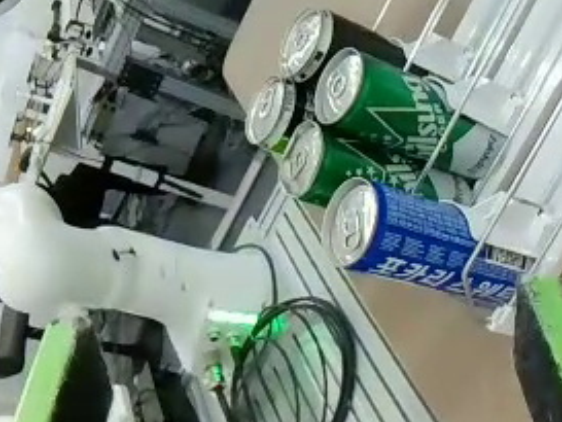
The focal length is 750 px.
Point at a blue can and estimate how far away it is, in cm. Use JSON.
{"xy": [385, 231], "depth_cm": 39.6}
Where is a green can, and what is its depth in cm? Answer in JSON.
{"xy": [375, 103], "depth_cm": 45.9}
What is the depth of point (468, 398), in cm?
48.2
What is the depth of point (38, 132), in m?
2.564
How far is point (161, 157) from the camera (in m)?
3.488
